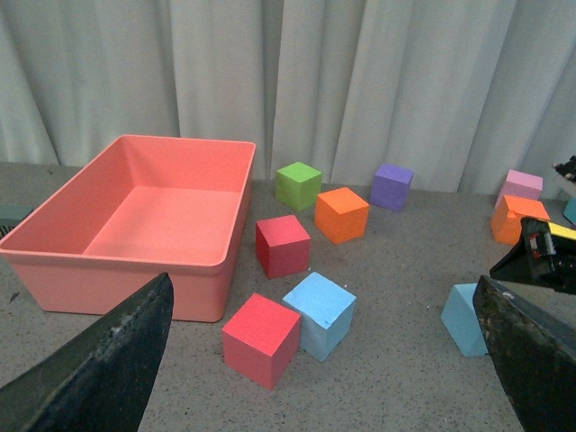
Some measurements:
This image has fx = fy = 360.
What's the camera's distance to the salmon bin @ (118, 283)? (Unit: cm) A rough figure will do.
39 cm

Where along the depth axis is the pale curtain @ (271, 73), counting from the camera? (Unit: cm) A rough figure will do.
65 cm

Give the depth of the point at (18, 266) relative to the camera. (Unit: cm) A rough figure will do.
38 cm

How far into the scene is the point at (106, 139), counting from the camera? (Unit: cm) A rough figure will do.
73 cm

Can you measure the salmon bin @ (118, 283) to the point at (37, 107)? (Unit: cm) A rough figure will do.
51 cm

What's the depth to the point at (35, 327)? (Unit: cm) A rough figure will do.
41 cm

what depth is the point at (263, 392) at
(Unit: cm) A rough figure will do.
36 cm

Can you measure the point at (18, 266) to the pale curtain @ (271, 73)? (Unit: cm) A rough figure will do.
49 cm

